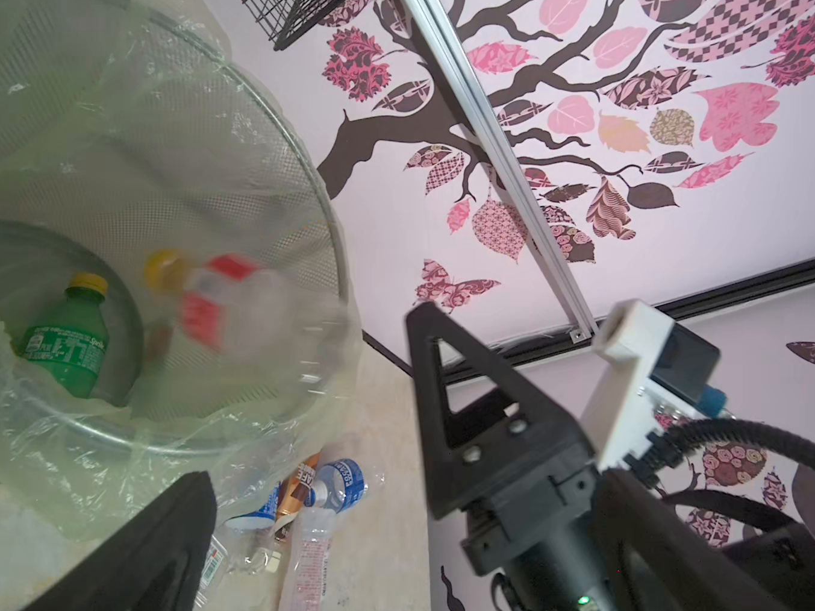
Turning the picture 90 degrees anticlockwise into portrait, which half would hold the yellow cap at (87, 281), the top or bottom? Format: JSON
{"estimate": "bottom"}
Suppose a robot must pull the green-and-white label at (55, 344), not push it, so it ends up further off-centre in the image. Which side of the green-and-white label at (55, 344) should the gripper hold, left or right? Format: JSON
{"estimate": "left"}
